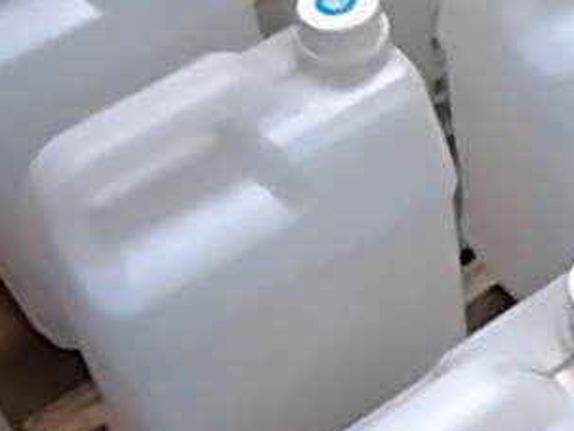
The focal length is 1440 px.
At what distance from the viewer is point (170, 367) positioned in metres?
0.691

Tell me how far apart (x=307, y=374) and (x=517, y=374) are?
0.764 ft

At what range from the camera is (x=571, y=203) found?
31.45 inches

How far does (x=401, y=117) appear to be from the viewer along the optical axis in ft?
2.282

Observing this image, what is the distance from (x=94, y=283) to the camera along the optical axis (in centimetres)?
65.8

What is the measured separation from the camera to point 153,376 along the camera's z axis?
0.690m

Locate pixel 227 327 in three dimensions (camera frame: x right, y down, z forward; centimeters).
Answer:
(-2.8, 5.3, 69.3)

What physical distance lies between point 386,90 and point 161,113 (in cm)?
11.0

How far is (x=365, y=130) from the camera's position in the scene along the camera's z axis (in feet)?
2.271

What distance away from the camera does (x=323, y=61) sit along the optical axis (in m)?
0.695

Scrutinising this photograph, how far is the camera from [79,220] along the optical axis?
0.678 meters

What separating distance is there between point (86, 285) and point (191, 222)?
0.201 ft

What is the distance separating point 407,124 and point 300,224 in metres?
0.071

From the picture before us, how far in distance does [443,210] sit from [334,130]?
0.255 feet

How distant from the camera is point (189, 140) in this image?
26.92 inches

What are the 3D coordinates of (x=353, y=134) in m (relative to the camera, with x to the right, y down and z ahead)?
(0.032, -0.039, 0.691)

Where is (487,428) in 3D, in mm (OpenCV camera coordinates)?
(75, 80, 539)

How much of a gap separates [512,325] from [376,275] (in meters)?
0.147
